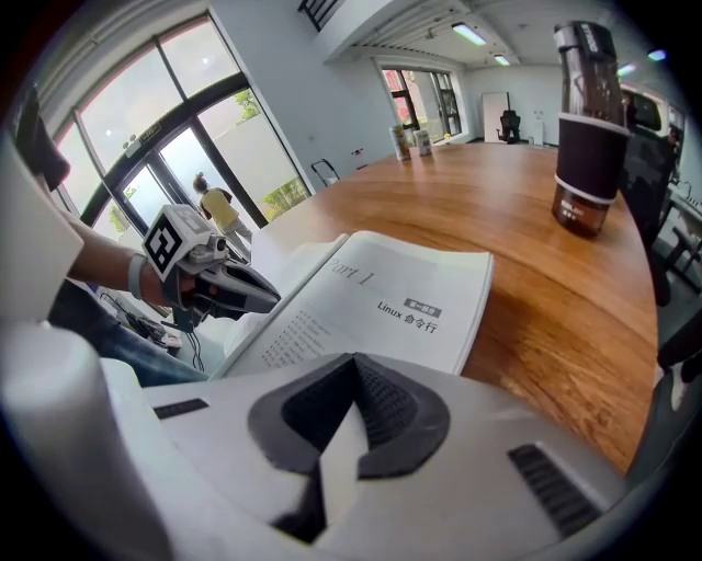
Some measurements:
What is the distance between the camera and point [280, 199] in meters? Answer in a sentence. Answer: I'd estimate 2.54m.
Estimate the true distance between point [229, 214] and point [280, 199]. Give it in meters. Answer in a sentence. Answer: My estimate is 0.93m.
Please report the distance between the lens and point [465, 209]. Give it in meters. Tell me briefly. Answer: Around 0.23m.
